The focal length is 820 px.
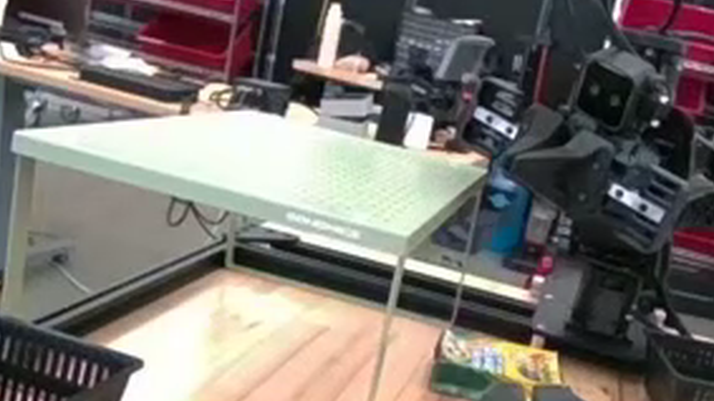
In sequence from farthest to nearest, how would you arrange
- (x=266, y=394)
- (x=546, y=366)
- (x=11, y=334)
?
1. (x=546, y=366)
2. (x=266, y=394)
3. (x=11, y=334)

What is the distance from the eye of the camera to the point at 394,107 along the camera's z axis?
2391 millimetres

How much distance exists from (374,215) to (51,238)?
290.5 centimetres

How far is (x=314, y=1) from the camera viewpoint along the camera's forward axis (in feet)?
14.336

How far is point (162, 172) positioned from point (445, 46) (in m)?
2.563

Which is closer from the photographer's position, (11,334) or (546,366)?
(11,334)

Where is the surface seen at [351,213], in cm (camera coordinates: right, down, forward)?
(-0.2, 0.8, 45.2)

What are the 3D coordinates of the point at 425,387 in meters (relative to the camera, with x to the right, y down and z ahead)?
(0.052, 0.142, 0.612)

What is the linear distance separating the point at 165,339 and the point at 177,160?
0.176 m

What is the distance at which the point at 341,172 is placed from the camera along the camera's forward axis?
56.9 centimetres

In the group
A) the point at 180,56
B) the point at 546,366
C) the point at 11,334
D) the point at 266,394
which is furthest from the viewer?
the point at 180,56

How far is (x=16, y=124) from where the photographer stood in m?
2.756

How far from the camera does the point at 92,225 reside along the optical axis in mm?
3324

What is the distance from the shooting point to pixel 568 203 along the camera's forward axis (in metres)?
0.574

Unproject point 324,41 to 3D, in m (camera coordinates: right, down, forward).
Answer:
(-0.146, -0.772, 4.175)

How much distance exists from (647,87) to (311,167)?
246mm

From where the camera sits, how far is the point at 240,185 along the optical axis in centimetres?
46.0

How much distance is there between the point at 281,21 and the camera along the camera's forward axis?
14.543 feet

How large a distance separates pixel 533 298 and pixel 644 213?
28.2 centimetres

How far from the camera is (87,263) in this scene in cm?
306.8

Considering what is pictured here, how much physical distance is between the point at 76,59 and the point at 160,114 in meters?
0.516

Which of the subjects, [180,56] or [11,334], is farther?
[180,56]

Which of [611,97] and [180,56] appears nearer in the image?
[611,97]
